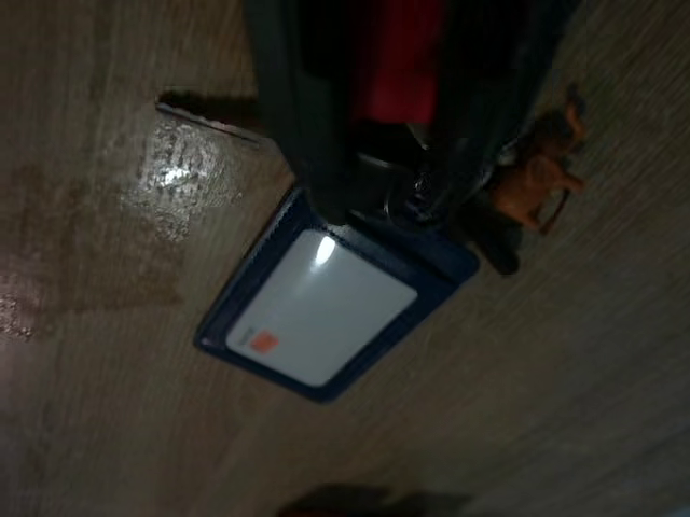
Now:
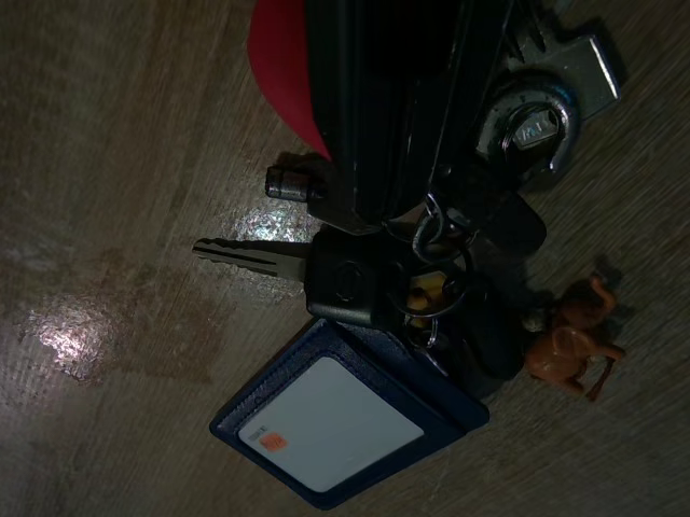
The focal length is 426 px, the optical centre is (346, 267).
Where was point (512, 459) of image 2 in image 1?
[489, 307]
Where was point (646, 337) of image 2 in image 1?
[604, 162]
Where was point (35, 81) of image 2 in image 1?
out of view
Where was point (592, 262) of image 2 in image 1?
[562, 90]
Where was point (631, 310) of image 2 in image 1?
[592, 136]
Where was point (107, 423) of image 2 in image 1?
[72, 374]
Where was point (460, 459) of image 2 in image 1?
[443, 319]
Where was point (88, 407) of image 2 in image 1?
[45, 362]
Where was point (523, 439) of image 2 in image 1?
[498, 286]
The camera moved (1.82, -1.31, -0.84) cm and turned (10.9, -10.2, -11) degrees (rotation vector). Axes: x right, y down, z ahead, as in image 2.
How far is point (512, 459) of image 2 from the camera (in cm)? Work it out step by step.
Match in image 1: (489, 307)
Lens distortion: small
With the camera's turn undone = (489, 307) rotated by (-10.9, 10.2, 11) degrees = (568, 436)
Shift in x = 568 − 512 = 56 px
Pixels from centre = 568 − 346 = 222 px
Depth = (focal length × move right − pixels from centre × move ahead) / shift = (426 × 1.82 − 222 × (-0.84)) / 56 = (775.32 − (-186.48)) / 56 = 961.8 / 56 = 17.2 cm
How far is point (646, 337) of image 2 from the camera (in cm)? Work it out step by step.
Match in image 1: (604, 162)
Lens distortion: small
With the camera's turn undone = (604, 162) rotated by (-10.9, 10.2, 11) degrees = (725, 301)
Shift in x = 725 − 646 = 79 px
Pixels from centre = 725 − 346 = 379 px
Depth = (focal length × move right − pixels from centre × move ahead) / shift = (426 × 1.82 − 379 × (-0.84)) / 79 = (775.32 − (-318.36)) / 79 = 1093.68 / 79 = 13.8 cm
